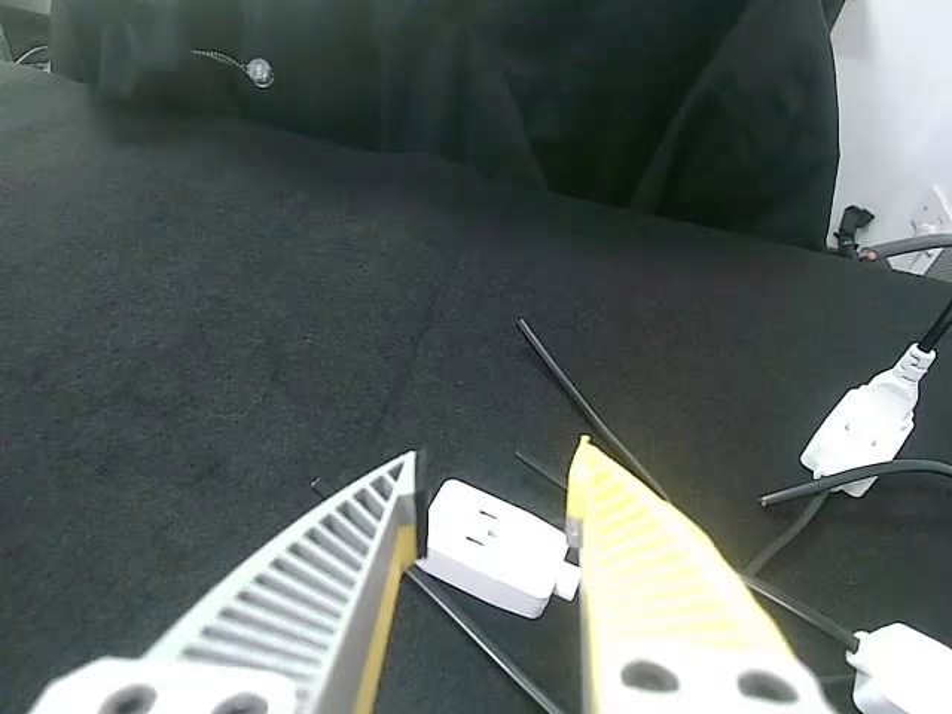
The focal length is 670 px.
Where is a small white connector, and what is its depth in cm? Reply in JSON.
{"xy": [491, 549], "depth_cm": 22.6}
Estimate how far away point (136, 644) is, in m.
0.21
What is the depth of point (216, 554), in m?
0.23
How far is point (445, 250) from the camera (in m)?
0.38
